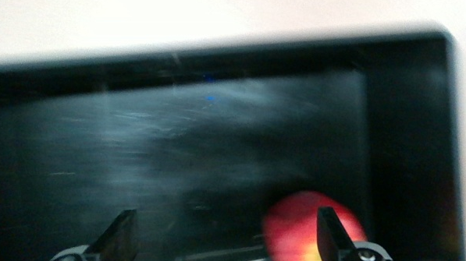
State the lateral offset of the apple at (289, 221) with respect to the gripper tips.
Looks like 0.040 meters to the right.
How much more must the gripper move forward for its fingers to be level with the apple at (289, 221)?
0.052 meters or so.
